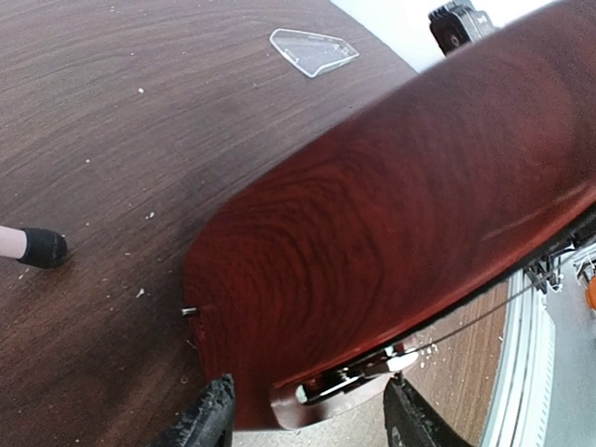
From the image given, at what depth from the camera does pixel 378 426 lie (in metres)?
0.177

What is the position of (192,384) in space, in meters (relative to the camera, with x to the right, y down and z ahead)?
(-0.058, 0.077, 0.140)

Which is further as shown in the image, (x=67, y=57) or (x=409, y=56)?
(x=409, y=56)

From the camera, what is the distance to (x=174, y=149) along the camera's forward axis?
0.648 feet

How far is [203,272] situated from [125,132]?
0.126 m

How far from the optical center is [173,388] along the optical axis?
0.135 m

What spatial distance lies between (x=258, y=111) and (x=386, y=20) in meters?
0.505

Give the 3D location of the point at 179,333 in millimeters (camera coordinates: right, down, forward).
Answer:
(-67, 53, 149)

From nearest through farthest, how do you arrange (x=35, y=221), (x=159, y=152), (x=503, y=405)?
1. (x=35, y=221)
2. (x=159, y=152)
3. (x=503, y=405)

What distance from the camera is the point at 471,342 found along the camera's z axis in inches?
10.15

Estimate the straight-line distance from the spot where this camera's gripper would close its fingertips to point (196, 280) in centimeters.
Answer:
7.9

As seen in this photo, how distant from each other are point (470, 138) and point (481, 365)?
27.5 cm

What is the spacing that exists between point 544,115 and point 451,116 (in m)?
0.022

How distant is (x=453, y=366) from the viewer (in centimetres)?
23.3

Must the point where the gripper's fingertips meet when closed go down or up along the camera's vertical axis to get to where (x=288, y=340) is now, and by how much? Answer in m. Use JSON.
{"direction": "up", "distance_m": 0.018}

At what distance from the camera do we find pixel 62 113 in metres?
0.163

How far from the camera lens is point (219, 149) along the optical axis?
0.217 metres

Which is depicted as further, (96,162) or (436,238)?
(96,162)

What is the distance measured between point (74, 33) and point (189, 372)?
0.994ft

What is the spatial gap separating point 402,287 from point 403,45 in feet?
2.205

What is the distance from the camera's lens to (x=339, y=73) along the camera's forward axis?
36.3 cm

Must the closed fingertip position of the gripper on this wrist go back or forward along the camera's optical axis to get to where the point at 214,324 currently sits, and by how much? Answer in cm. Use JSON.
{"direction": "forward", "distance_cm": 3.7}

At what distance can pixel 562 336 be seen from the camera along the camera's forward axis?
37.8 centimetres

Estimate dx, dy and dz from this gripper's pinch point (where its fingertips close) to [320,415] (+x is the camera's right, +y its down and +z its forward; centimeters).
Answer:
(0.4, 1.6, 1.0)

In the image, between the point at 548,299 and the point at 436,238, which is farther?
the point at 548,299

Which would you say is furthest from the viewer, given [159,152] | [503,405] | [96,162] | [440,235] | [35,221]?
[503,405]

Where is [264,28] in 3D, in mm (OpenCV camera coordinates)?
(-54, -259, 336)
